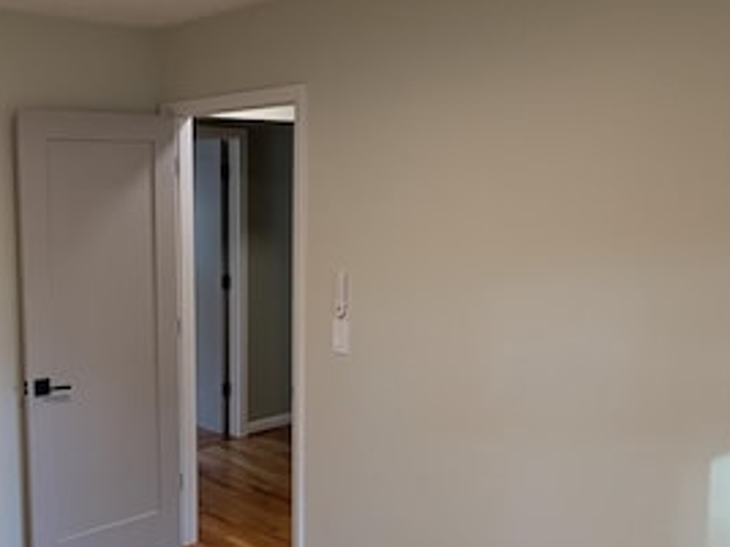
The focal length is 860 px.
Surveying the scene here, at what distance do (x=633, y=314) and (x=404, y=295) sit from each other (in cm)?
77

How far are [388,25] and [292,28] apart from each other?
463 millimetres

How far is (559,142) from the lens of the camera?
2681 millimetres

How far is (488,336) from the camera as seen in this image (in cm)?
286

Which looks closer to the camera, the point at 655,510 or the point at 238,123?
the point at 655,510

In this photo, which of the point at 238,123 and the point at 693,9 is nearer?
the point at 693,9

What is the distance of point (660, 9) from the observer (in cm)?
247

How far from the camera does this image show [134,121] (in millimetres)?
3630

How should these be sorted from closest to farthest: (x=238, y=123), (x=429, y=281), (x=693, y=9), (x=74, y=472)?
(x=693, y=9) → (x=429, y=281) → (x=74, y=472) → (x=238, y=123)

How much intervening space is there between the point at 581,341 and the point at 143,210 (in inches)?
76.8

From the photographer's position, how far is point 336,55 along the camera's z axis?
3179 millimetres

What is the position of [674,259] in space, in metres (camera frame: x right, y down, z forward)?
(0.79, -0.03, 2.50)

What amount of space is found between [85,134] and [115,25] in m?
0.57

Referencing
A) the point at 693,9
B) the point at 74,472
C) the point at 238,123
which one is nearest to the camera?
the point at 693,9

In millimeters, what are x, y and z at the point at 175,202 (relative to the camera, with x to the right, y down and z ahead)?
(-871, -327, 3852)

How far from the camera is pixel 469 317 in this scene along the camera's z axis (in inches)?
114

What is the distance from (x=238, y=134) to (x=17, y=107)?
2.44 meters

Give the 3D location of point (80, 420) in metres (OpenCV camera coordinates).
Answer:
(-1.24, 0.64, 3.56)

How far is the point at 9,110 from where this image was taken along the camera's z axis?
3299mm

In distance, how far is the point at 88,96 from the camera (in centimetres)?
360

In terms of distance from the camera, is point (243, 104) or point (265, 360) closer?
point (243, 104)

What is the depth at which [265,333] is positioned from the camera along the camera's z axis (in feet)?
19.9

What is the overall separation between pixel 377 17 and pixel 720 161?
48.0 inches
